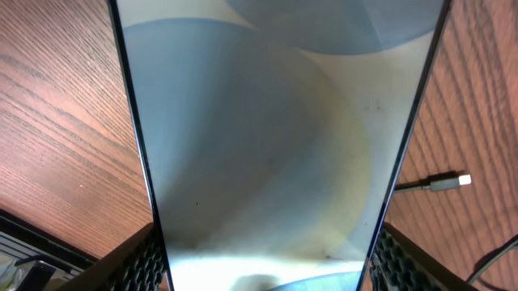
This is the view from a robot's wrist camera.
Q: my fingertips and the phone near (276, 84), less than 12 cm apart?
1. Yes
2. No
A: 1
